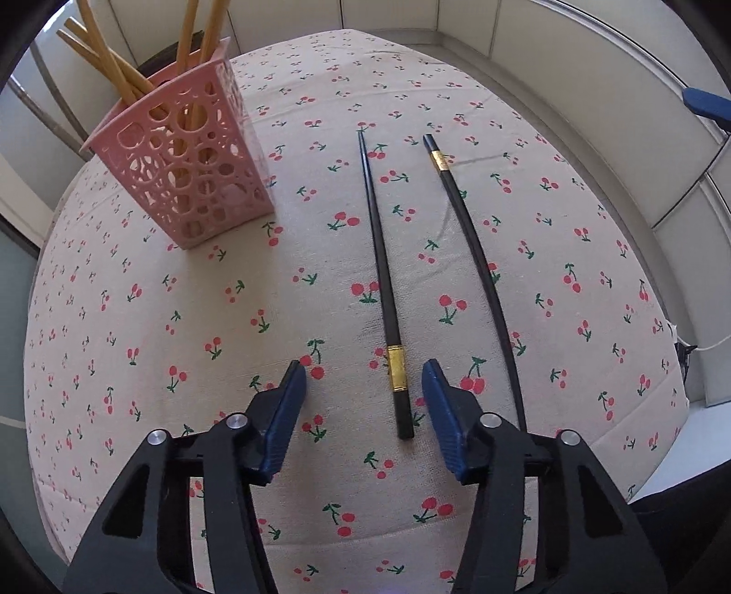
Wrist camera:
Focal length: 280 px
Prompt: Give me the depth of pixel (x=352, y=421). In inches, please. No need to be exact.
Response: 5

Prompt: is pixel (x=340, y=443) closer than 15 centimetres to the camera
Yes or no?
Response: yes

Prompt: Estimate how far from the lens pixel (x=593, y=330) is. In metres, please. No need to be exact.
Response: 0.12

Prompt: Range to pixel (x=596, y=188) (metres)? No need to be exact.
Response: 0.49

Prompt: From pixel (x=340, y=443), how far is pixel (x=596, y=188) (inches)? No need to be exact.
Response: 31

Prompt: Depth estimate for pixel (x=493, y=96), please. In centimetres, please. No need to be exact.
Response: 21

